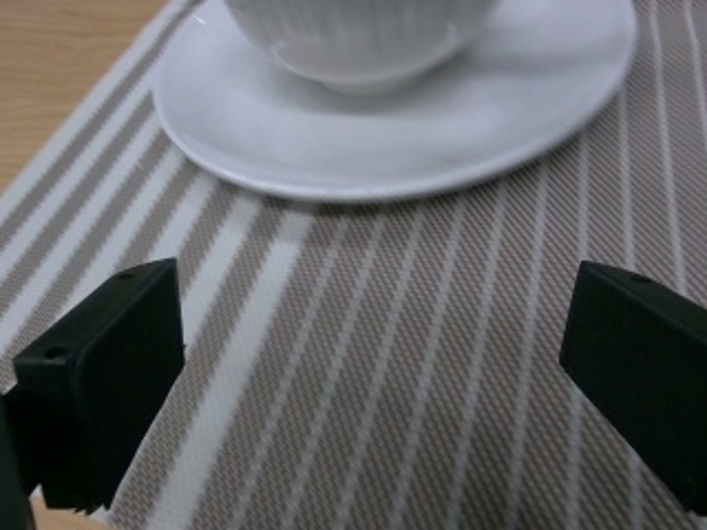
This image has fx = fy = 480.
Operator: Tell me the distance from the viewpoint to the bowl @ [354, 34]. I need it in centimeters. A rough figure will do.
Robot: roughly 16 cm
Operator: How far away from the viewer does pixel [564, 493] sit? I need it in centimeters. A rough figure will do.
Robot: roughly 12 cm
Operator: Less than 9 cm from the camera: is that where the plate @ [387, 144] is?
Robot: nope
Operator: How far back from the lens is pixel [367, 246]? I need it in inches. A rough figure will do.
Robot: roughly 6 in
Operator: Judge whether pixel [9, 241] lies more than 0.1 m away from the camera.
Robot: yep
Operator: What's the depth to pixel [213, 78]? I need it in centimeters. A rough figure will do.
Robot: roughly 22 cm
